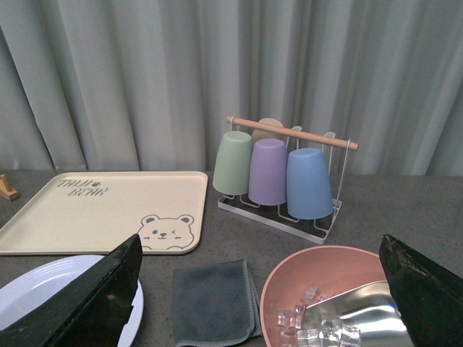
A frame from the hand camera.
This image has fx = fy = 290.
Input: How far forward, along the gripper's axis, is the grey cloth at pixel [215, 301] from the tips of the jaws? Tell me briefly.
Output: The axial distance from the jaws to the grey cloth at pixel [215, 301] is 18.8 centimetres.
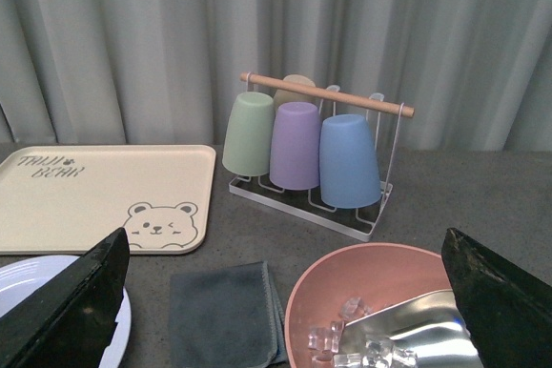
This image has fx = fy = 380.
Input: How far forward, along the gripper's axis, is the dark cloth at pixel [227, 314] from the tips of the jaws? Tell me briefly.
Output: The axial distance from the jaws to the dark cloth at pixel [227, 314] is 19.2 centimetres.
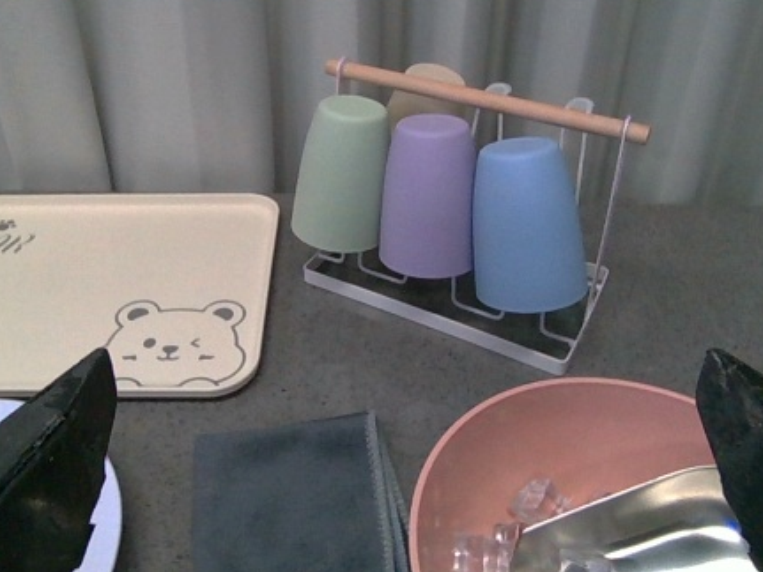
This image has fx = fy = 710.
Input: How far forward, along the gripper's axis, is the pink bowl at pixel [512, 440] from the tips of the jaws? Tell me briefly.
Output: The axial distance from the jaws to the pink bowl at pixel [512, 440] is 18.6 centimetres.
